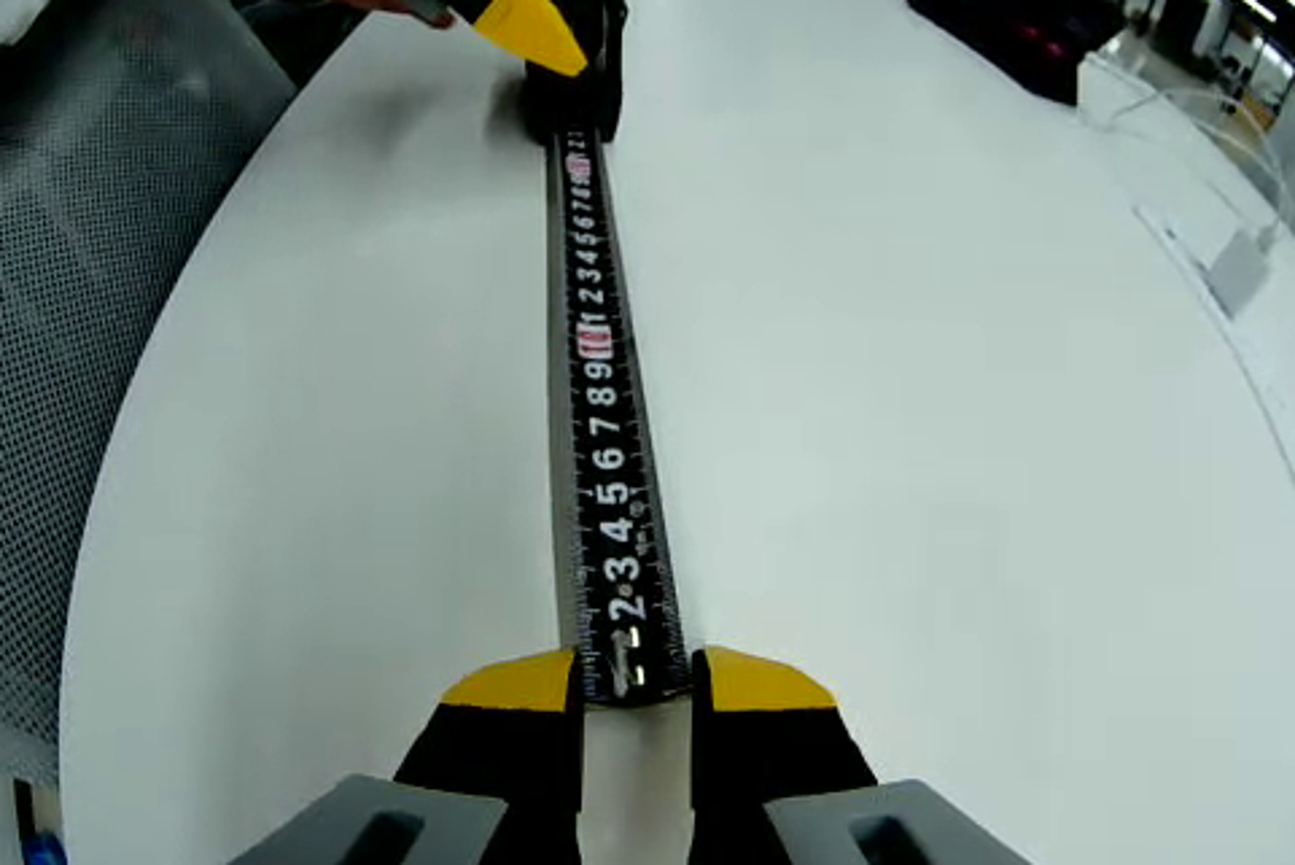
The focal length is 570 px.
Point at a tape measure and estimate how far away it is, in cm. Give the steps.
Pixel: (607, 470)
Edges: (558, 424), (643, 411)
Size in the image = √((643 − 558)² + (424 − 411)²) = 86 px
True size ≈ 2.4 cm
Distance from the camera = focal length × true size / size in the image = 570 × 2.4 / 86 = 15.9 cm
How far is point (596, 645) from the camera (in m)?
0.11
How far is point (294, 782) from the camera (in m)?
0.10
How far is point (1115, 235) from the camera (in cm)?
23.4
